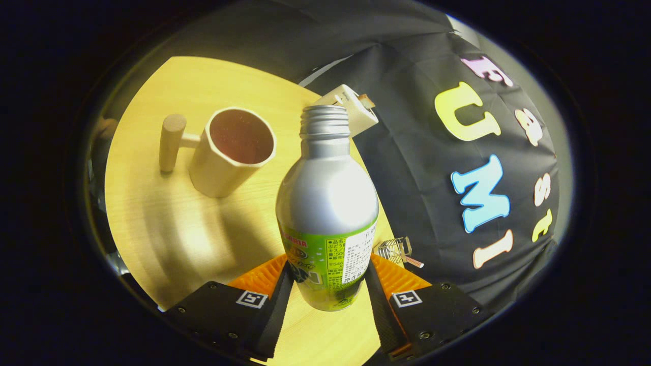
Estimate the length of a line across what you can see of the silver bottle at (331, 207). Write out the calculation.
Real size ≈ 5.6 cm
Edges: (277, 197), (377, 217)
Apparent size = √((377 − 277)² + (217 − 197)²) = 102 px
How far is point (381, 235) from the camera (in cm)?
55.6
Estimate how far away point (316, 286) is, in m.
0.102
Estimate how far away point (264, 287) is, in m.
0.083
